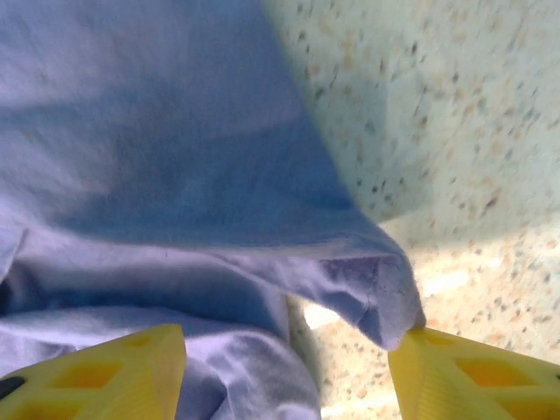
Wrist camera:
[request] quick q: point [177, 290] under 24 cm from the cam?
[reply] yes
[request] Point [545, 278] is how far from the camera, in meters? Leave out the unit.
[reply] 0.106
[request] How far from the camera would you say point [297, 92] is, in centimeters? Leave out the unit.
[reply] 9.6
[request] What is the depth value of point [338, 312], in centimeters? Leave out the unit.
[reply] 10.5
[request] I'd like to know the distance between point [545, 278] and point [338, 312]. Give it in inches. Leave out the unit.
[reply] 2.6
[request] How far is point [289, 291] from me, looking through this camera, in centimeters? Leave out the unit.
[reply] 11.1
